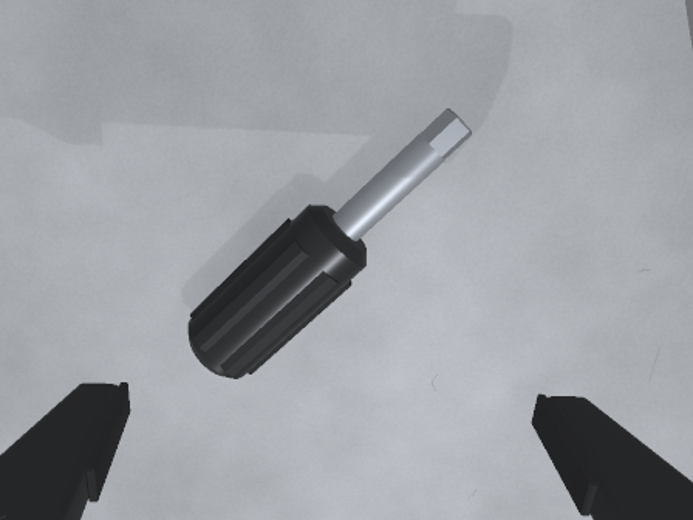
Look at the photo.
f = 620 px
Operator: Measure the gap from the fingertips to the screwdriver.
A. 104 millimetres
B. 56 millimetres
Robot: B
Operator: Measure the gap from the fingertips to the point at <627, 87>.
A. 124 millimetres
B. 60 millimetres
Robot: A
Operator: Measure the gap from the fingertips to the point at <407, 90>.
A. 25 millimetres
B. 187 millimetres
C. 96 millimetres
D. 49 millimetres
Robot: C
